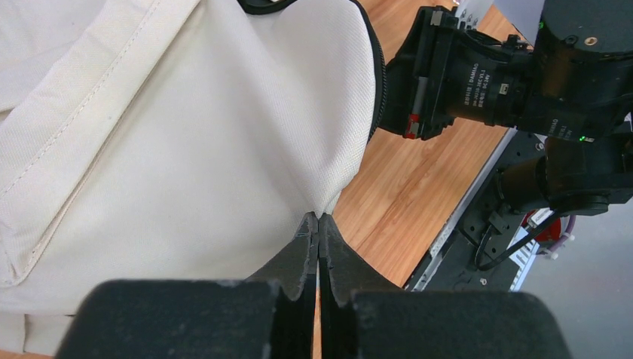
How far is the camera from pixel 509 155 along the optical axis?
0.444 metres

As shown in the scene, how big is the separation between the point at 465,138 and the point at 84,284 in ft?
1.449

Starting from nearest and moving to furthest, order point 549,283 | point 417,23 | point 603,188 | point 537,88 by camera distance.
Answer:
point 537,88 → point 417,23 → point 603,188 → point 549,283

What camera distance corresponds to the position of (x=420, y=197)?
397mm

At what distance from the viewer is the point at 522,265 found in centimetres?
41.5

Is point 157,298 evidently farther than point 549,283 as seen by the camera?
No

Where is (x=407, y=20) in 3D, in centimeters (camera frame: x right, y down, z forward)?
(12.7, -22.2, 45.2)

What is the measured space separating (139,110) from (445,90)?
239 millimetres

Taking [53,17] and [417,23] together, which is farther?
[53,17]

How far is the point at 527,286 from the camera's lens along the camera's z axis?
0.410m

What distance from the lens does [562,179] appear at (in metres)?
0.318

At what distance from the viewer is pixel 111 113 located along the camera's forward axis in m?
0.239

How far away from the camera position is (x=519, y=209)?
1.340 feet

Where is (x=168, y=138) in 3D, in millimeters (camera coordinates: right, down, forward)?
(-118, -33, 260)

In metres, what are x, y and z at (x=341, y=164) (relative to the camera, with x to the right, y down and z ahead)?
(0.011, -0.006, 0.136)

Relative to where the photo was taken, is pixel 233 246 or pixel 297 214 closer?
pixel 297 214

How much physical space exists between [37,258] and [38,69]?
17.5cm

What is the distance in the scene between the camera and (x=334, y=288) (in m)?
0.071

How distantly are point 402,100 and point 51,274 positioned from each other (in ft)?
0.965

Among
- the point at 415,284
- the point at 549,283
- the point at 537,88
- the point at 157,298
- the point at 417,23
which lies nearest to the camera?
the point at 157,298

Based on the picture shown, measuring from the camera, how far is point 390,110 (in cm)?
28.8

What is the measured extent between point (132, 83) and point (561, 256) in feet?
1.776

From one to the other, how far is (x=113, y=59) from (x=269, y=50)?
0.430ft
